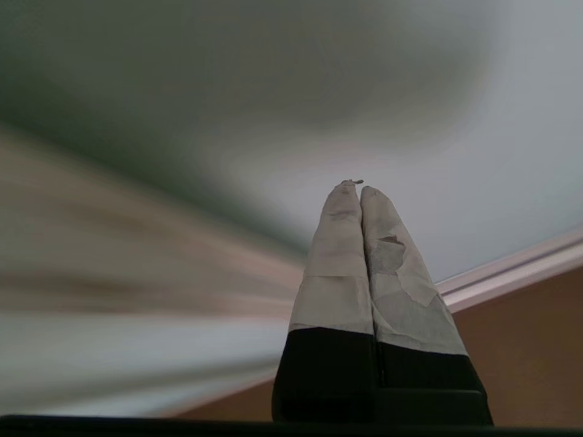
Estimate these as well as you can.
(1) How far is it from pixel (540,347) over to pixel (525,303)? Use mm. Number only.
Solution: 81
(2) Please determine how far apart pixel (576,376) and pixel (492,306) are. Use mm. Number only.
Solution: 177
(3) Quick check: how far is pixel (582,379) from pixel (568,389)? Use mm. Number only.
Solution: 31
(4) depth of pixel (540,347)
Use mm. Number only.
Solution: 680
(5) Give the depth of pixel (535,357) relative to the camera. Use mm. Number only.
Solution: 677
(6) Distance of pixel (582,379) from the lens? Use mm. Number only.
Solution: 649
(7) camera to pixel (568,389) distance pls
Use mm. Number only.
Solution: 650
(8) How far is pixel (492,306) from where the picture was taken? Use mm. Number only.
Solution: 718
